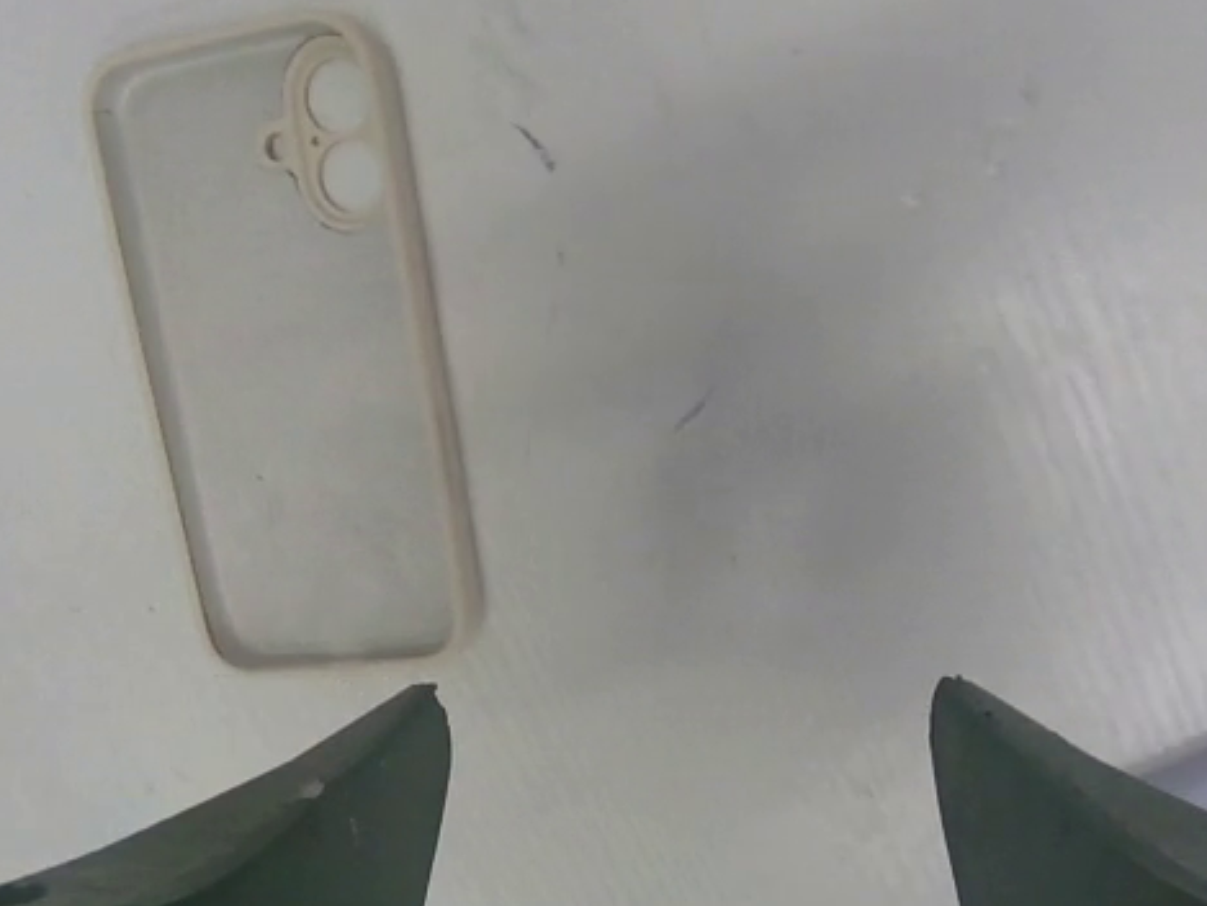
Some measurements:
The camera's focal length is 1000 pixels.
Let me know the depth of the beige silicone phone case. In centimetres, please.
25.6 centimeters
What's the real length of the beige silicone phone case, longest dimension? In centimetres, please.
16.3 centimeters
